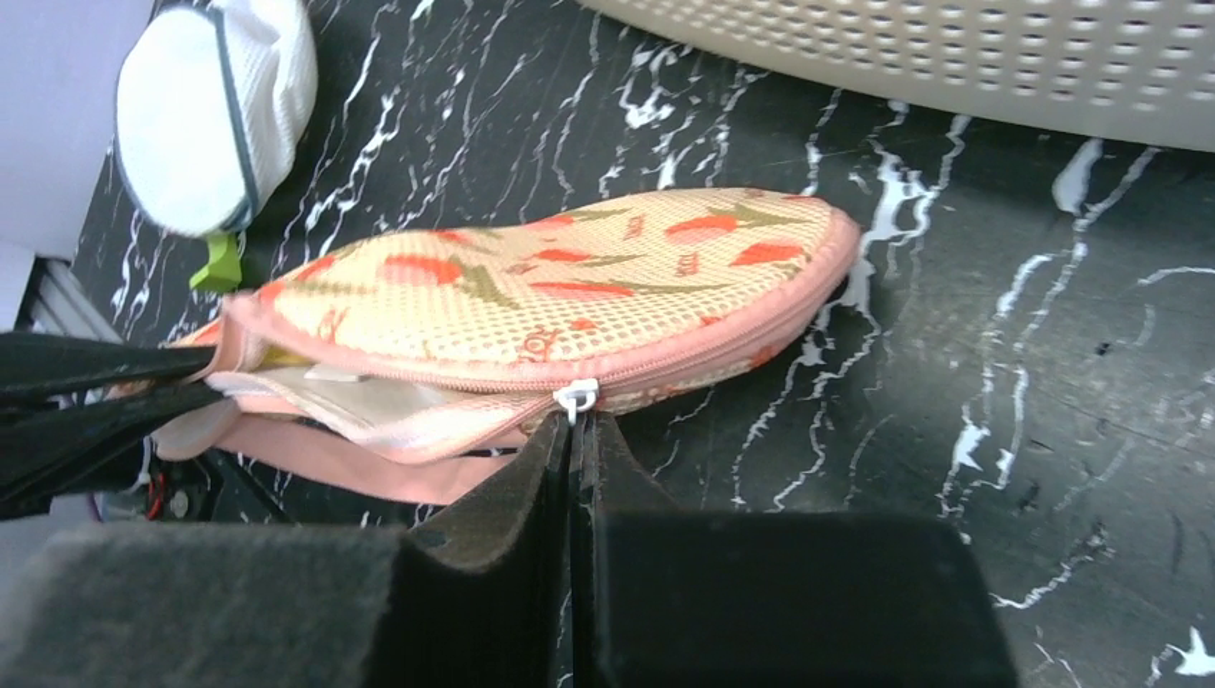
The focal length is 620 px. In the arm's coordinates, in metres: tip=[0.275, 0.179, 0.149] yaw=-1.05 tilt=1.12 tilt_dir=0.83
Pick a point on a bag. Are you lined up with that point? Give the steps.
Bag: at (436, 336)
Spot straight below the gripper: (747, 433)
Error right in the picture ≈ -0.032 m
Error up in the picture ≈ 0.022 m
Picture right, in the arm's axes = (cos(yaw), sin(yaw)) = (cos(-1.05), sin(-1.05)) = (0.498, -0.867)
Picture up, in the arm's axes = (-sin(yaw), cos(yaw)) = (0.867, 0.498)
Move = error right × picture right + error up × picture up = -0.032 × (0.498, -0.867) + 0.022 × (0.867, 0.498) = (0.003, 0.039) m
Goal = tip + move = (0.275, 0.179) + (0.003, 0.039) = (0.278, 0.218) m
Length of the move = √(0.003² + 0.039²) = 0.039 m
Lined up (within 0.02 m)? 0.039 ≥ 0.02, so no
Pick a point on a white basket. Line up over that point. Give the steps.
White basket: at (1095, 68)
Spot straight below the gripper: (747, 433)
Error right in the picture ≈ 0.120 m
Error up in the picture ≈ 0.094 m
Picture right, in the arm's axes = (cos(yaw), sin(yaw)) = (cos(-1.05), sin(-1.05)) = (0.498, -0.867)
Picture up, in the arm's axes = (-sin(yaw), cos(yaw)) = (0.867, 0.498)
Move = error right × picture right + error up × picture up = 0.120 × (0.498, -0.867) + 0.094 × (0.867, 0.498) = (0.141, -0.057) m
Goal = tip + move = (0.275, 0.179) + (0.141, -0.057) = (0.416, 0.122) m
Length of the move = √(0.141² + (-0.057)²) = 0.152 m
Already lined up (within 0.02 m)? 0.152 ≥ 0.02, so no
